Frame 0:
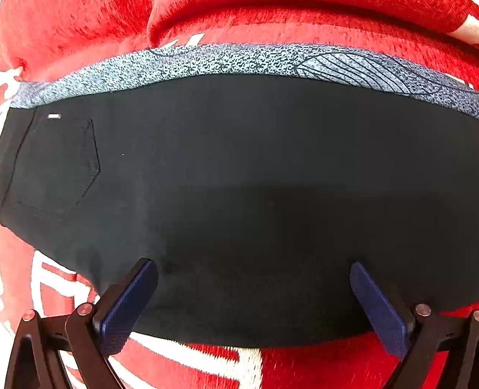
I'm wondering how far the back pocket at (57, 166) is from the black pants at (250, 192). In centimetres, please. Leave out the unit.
18.8
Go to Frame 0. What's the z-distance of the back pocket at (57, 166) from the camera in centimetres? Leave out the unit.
17.1
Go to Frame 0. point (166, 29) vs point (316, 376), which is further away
point (166, 29)
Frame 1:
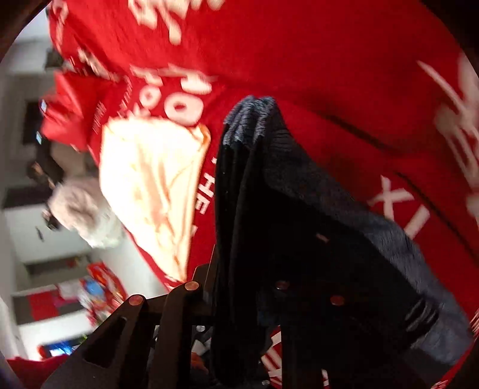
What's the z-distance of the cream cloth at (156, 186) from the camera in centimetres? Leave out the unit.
38.1
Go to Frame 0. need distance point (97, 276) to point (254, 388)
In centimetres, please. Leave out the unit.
13.4
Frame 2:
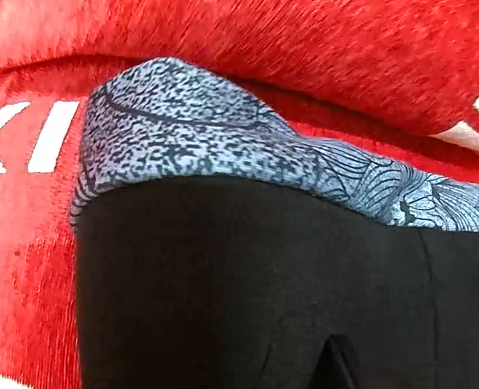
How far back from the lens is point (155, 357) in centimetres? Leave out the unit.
7.8
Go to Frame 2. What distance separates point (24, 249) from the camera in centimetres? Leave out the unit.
13.1
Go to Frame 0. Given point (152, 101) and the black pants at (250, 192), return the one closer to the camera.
black pants at (250, 192)
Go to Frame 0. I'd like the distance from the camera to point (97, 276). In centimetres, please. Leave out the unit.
14.0
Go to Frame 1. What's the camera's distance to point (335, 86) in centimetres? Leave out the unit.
16.8
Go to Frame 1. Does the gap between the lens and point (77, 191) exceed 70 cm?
Yes
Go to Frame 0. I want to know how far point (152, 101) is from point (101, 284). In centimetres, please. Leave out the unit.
14.3
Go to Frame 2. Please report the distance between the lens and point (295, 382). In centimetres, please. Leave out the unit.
9.1
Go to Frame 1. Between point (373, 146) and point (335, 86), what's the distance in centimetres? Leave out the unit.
9.4
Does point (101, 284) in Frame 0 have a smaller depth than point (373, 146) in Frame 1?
Yes
